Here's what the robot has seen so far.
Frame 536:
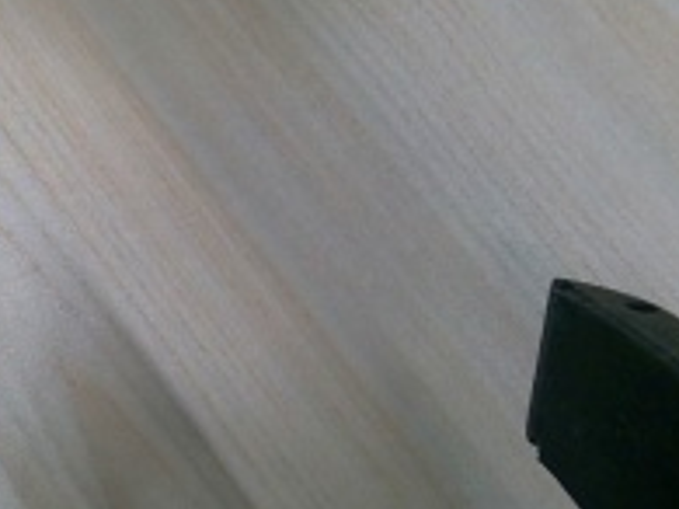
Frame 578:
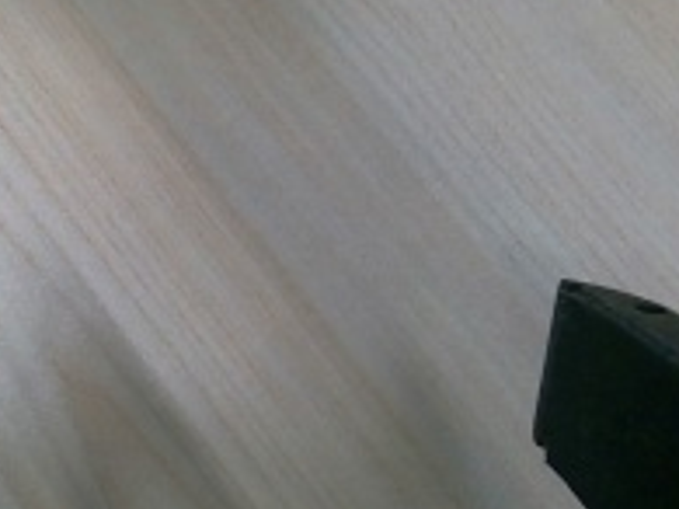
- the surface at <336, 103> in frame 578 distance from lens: 0.134 metres
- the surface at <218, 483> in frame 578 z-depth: 0.120 metres
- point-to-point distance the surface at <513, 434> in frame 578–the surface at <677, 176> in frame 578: 0.052 metres
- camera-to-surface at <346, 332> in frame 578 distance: 0.128 metres
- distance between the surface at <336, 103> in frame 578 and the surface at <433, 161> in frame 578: 0.019 metres
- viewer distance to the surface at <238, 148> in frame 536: 0.135 metres
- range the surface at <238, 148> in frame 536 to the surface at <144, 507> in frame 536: 0.064 metres
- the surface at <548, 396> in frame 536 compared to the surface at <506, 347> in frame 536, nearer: the surface at <548, 396> in frame 536
